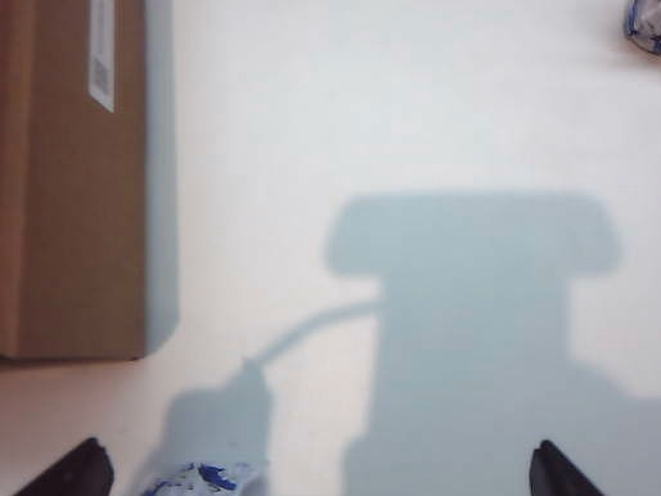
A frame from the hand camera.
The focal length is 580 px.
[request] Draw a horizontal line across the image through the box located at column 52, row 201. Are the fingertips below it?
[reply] Yes.
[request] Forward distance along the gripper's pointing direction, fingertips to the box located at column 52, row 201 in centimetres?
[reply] 5.0 centimeters.
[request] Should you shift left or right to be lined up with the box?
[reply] Left.
